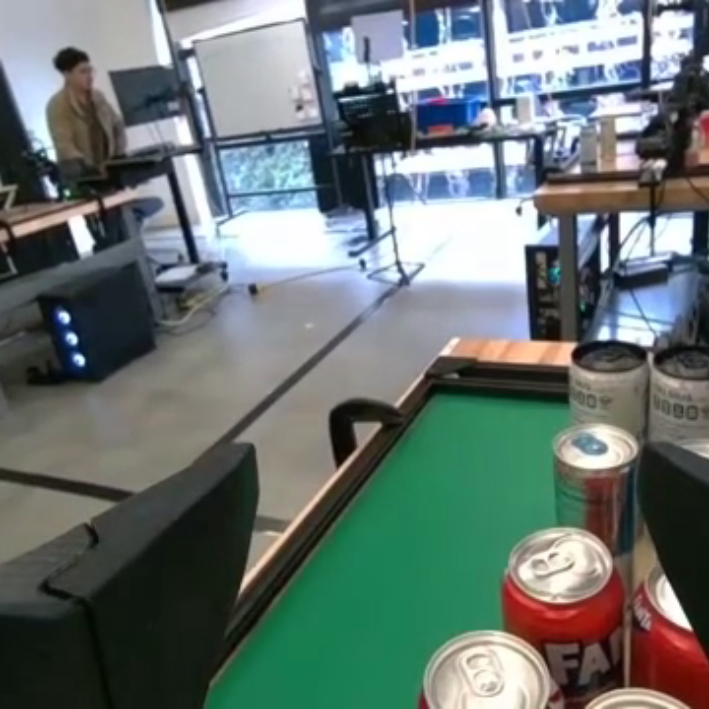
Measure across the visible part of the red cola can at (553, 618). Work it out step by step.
Physical span ≈ 5.9 cm
Edge pixels: (503, 618), (623, 618)
Apparent span = 623 - 503 = 120 px
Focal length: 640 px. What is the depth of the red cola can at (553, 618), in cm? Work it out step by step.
Distance = focal length × physical span / apparent span = 640 × 5.9 / 120 = 31.5 cm
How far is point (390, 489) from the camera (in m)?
0.712
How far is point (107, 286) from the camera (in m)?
3.685
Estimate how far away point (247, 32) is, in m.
4.717
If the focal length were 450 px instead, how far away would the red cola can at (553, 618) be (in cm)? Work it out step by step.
Distance = focal length × physical span / apparent span = 450 × 5.9 / 120 = 22.1 cm
